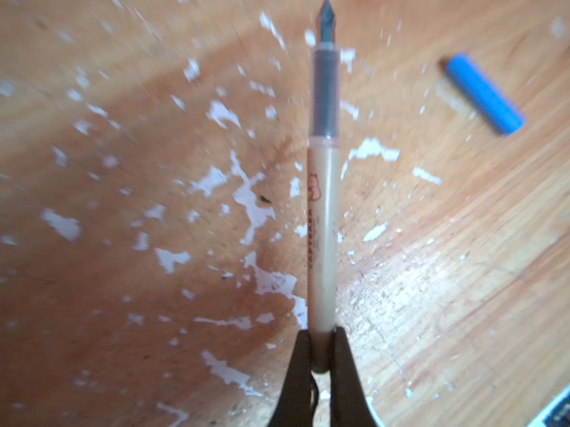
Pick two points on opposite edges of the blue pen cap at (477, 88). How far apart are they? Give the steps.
True size ≈ 6.0 cm
Endpoints: (448, 57), (516, 131)
Size in pixels = √((516 − 448)² + (131 − 57)²) = 100 px
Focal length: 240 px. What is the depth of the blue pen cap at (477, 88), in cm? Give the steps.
Distance from the camera = focal length × true size / size in pixels = 240 × 6.0 / 100 = 14.4 cm
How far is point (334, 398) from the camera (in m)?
0.06
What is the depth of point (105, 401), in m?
0.12
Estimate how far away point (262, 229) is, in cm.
13.4
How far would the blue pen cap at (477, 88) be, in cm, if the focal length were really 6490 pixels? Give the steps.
Distance from the camera = focal length × true size / size in pixels = 6490 × 6.0 / 100 = 389.4 cm
